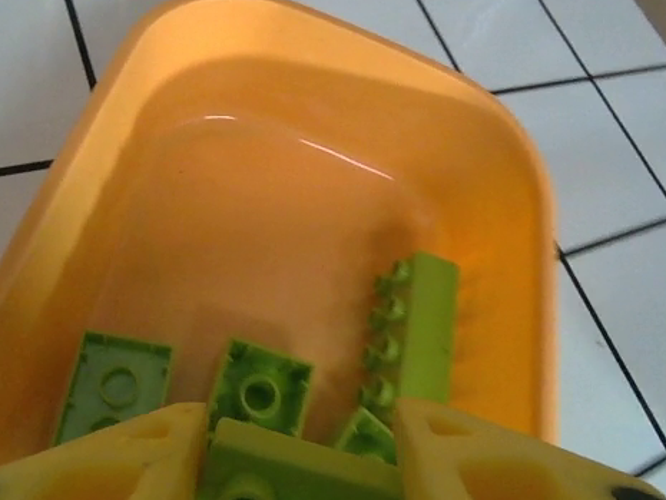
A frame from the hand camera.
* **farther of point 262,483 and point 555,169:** point 555,169
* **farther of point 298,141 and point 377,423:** point 298,141
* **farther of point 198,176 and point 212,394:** point 198,176
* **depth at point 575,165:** 33.0 centimetres
